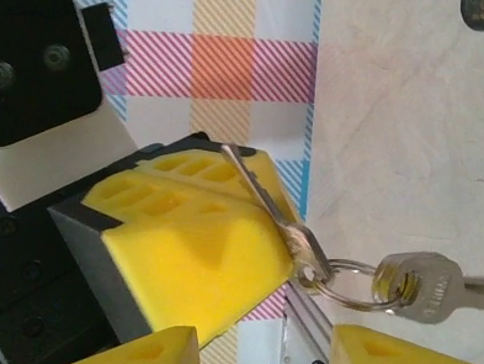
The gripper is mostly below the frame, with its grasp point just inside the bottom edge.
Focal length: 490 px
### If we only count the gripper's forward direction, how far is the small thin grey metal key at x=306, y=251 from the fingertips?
Roughly 0.014m ahead of the tips.

